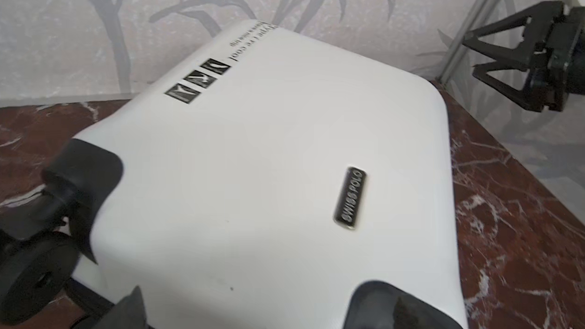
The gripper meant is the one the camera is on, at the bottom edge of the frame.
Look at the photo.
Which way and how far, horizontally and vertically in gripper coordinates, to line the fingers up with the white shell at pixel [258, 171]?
0.5 centimetres left / 4.2 centimetres down
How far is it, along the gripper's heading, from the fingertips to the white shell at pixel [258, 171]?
13.9 centimetres
